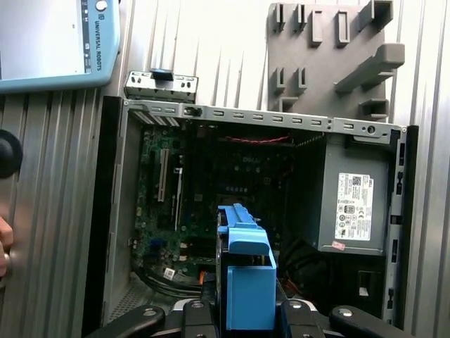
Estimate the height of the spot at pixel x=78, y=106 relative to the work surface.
It's 0.0 centimeters up.
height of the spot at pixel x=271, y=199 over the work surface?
Its height is 1.8 centimeters.
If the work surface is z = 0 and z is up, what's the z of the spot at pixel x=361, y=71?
It's 8.9 centimeters up.
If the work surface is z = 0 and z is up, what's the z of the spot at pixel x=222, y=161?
Its height is 2.0 centimeters.
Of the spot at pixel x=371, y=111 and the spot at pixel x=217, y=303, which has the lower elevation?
It's the spot at pixel x=371, y=111.
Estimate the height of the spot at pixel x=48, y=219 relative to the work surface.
Its height is 0.0 centimeters.
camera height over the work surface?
The camera is at 48.0 centimeters.
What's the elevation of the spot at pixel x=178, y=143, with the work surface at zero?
It's 1.9 centimeters up.
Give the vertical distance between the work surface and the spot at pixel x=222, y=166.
It's 2.0 centimeters up.
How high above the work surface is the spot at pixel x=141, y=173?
It's 1.9 centimeters up.
